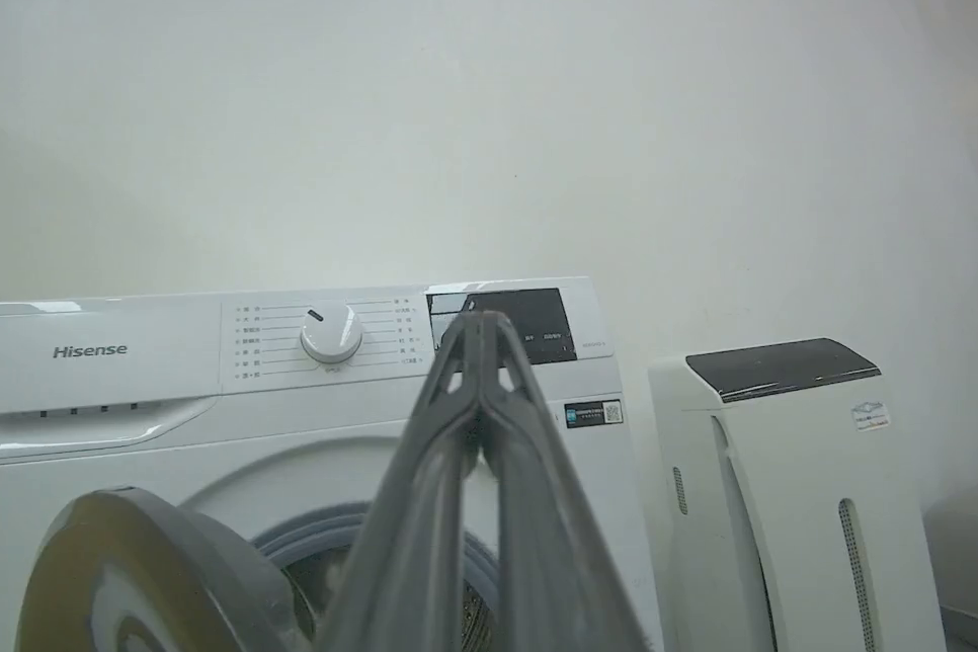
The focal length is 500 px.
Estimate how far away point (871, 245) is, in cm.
120.6
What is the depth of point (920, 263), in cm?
122.4
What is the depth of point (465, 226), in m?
1.018
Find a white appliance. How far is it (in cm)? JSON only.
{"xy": [802, 582], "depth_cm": 71.5}
